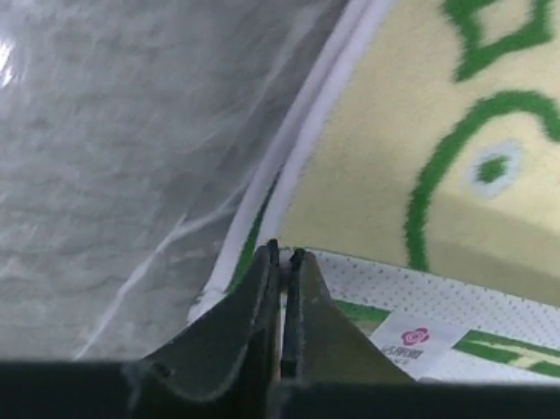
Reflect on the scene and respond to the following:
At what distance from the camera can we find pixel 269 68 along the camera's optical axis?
0.546ft

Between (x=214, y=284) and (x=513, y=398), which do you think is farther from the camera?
(x=214, y=284)

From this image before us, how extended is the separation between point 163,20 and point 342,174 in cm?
6.8

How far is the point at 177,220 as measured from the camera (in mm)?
183

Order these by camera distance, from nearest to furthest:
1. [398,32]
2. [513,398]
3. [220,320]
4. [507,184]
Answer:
[513,398] → [220,320] → [398,32] → [507,184]

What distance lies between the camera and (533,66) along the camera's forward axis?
0.584 ft

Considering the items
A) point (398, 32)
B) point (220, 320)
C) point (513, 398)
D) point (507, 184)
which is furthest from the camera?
point (507, 184)

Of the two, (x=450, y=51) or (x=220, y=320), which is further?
(x=450, y=51)

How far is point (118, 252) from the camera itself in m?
0.18

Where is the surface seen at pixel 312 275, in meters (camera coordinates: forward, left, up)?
(0.122, -0.007, -0.013)

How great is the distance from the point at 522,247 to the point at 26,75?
6.62 inches

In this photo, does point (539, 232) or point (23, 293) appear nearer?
point (23, 293)

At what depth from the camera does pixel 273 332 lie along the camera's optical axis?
0.09m

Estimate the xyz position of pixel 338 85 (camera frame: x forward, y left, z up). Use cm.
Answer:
(17.0, -1.7, 3.6)

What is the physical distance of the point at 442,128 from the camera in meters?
0.18

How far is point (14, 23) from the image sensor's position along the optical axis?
0.15 meters

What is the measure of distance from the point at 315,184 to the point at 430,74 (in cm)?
4.7

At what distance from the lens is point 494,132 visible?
0.19 meters

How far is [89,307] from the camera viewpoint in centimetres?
19.1

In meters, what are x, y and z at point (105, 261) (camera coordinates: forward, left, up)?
(0.184, 0.052, -0.016)

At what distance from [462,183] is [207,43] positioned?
0.09m

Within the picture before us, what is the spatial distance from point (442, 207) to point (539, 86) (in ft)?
0.16

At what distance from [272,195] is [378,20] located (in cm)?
5.9
